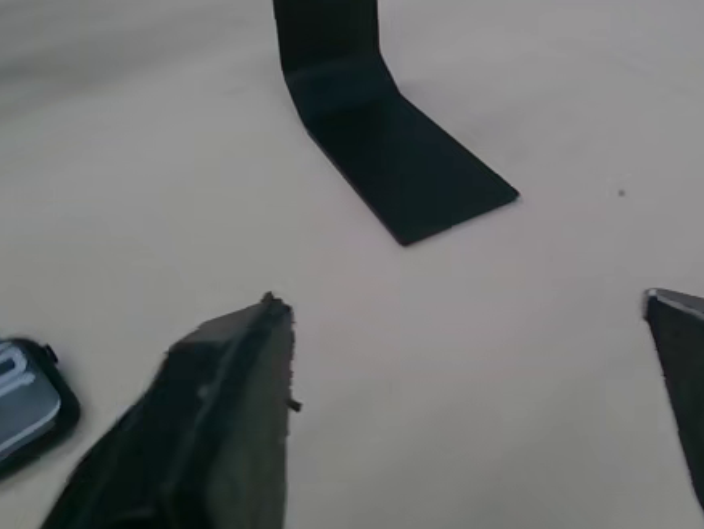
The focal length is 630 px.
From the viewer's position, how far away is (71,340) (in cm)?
21.4

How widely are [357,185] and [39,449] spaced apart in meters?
0.143

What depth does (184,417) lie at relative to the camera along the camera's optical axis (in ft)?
0.215

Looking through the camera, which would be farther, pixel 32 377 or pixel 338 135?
pixel 338 135

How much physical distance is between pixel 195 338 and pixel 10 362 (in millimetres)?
139

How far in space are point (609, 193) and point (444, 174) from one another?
6.7cm

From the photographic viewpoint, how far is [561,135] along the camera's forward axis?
0.278 meters

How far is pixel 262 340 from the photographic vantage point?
0.081 meters

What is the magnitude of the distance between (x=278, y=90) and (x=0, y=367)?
188 mm

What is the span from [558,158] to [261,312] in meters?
0.209

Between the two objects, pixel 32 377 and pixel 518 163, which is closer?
pixel 32 377

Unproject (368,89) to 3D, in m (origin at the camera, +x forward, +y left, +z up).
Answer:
(0.305, -0.008, 0.084)

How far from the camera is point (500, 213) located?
0.799ft

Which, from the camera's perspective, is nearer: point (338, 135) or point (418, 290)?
point (418, 290)

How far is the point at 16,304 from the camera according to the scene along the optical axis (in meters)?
0.226

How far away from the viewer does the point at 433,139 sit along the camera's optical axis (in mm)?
280

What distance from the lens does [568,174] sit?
25.8 cm

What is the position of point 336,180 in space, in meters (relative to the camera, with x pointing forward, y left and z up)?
(0.266, 0.006, 0.035)

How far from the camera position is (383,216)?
24.5 centimetres

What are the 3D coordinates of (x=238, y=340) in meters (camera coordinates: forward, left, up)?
(0.078, 0.014, -0.009)

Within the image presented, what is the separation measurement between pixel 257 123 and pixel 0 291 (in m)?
0.130
